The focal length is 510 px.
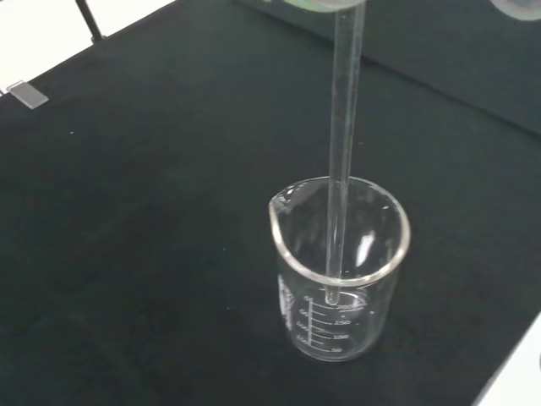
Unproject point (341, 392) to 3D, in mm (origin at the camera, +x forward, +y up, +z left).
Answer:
(299, -109, -39)

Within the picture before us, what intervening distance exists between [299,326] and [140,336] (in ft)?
0.35

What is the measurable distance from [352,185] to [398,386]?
121 mm

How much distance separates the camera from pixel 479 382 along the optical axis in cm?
29.9

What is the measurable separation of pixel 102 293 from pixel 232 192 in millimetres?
121

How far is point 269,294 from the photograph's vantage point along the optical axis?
343mm

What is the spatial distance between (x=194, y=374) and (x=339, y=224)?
0.409ft

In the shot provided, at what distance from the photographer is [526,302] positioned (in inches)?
13.03

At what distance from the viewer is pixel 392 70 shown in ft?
1.62

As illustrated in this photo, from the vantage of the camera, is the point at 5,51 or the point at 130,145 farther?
the point at 5,51

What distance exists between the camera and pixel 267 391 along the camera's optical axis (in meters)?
0.30

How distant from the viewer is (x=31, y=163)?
0.43 metres

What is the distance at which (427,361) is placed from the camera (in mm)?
309

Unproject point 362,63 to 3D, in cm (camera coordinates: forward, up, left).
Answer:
(50.4, 13.6, -8.7)

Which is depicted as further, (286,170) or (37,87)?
(37,87)

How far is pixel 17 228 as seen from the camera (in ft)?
1.28

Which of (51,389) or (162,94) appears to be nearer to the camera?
(51,389)

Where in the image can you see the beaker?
(340, 269)
